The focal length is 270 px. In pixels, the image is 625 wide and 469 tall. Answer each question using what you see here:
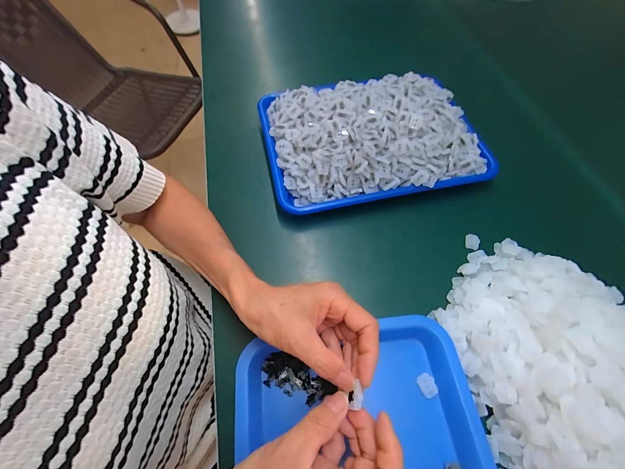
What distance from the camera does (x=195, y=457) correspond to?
1.026 ft

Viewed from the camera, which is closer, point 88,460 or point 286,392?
point 88,460

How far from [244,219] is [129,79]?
1.063 m

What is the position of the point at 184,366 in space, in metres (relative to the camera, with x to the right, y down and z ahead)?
(-0.123, 0.127, 0.255)

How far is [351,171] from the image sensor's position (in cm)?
36.1

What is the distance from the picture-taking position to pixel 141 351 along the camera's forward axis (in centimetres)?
20.6

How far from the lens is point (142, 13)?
174.4 cm

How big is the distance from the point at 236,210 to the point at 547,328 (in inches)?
14.84

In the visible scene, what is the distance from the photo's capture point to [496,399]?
254mm

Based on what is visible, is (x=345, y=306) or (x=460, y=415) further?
(x=460, y=415)

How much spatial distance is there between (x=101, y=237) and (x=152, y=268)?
4.8 centimetres

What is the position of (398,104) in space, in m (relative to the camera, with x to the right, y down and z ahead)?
(0.124, -0.188, 0.384)

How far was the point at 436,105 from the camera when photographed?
15.88 inches

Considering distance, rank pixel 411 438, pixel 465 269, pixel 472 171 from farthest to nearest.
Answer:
pixel 472 171
pixel 465 269
pixel 411 438

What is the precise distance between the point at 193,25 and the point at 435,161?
2.285m

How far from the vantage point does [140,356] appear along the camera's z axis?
0.675 feet

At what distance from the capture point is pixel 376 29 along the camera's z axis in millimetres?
854

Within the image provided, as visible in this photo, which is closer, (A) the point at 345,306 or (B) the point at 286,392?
(A) the point at 345,306

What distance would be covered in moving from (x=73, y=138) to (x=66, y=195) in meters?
0.056

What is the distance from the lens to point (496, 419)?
26.2 centimetres

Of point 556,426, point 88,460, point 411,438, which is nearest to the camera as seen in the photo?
point 88,460

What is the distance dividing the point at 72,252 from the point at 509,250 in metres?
0.450

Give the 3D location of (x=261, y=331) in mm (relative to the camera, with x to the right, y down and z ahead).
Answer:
(-41, 79, 216)
